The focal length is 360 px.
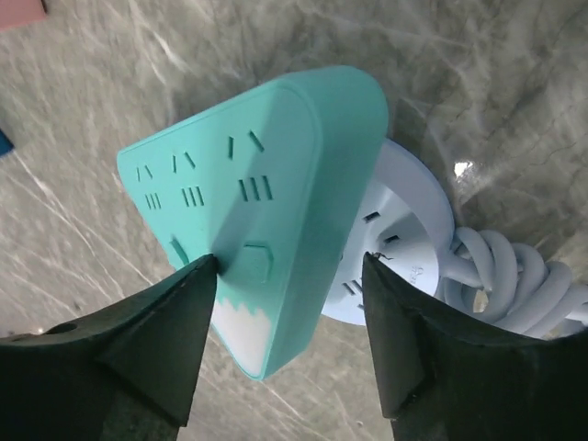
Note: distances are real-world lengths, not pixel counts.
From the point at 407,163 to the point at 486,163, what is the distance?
3.3 cm

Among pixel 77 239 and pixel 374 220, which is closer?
pixel 374 220

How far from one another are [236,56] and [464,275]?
13.7 centimetres

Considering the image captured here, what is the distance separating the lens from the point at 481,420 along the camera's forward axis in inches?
2.16

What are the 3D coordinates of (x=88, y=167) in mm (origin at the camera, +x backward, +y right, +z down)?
(-263, -156, -37)

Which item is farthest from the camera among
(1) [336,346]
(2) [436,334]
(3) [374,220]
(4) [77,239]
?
(4) [77,239]

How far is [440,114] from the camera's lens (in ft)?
0.465

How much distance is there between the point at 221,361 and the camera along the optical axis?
0.391m

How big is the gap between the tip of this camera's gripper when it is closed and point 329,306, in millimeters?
53

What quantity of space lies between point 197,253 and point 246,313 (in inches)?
1.48

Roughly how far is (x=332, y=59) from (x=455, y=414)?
130 mm

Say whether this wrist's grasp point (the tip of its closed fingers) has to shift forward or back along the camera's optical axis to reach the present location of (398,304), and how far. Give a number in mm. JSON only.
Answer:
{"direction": "back", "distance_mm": 57}

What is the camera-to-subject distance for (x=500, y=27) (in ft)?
0.384

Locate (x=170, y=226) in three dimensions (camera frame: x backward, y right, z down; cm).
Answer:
(-17.6, -6.4, 0.4)

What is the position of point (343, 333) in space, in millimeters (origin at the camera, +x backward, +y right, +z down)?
(-265, 31, 85)

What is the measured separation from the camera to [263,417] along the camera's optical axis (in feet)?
1.494

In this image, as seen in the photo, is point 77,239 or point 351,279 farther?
point 77,239

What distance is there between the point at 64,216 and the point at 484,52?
35.1cm

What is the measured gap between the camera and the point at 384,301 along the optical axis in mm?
107

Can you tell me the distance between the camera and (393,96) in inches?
5.69

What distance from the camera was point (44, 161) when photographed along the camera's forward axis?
0.283 meters

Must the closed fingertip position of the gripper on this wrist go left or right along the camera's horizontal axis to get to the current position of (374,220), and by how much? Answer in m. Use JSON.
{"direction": "right", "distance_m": 0.035}

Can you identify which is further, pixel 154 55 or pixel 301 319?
pixel 154 55

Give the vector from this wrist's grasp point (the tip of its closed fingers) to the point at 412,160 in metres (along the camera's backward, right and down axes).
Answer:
(0.000, 0.052, -0.043)

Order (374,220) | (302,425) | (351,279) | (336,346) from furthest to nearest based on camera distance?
(302,425), (336,346), (351,279), (374,220)

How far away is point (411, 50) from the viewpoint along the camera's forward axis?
13.2cm
